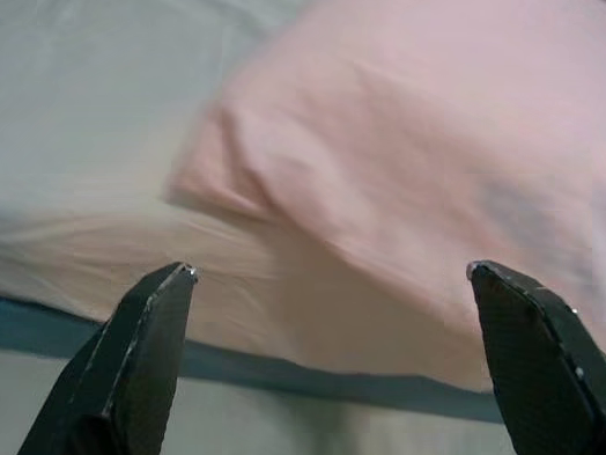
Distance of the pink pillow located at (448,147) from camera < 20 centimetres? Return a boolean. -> False
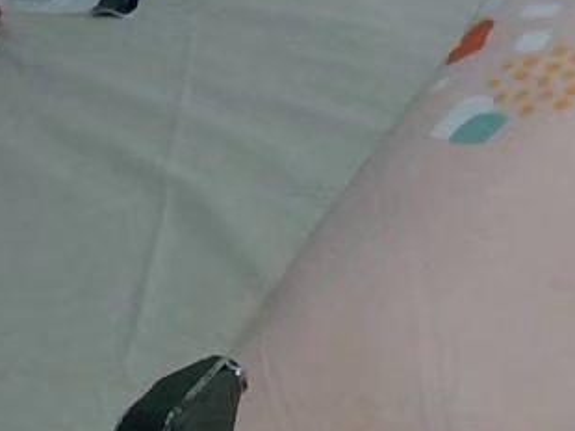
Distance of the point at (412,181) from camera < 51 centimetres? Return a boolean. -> True
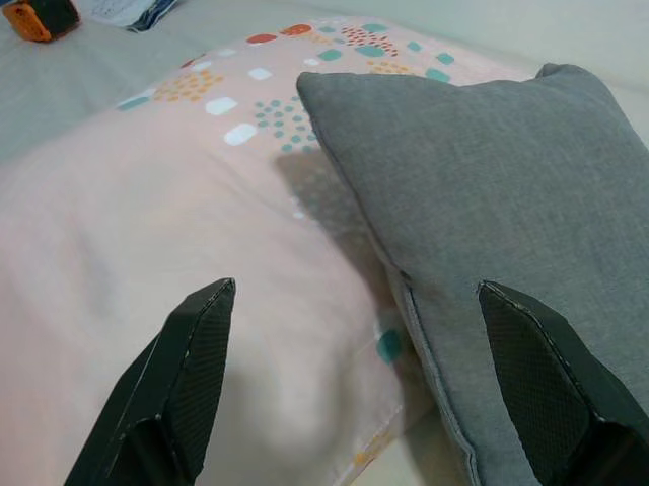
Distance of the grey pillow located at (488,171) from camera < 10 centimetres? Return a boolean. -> False
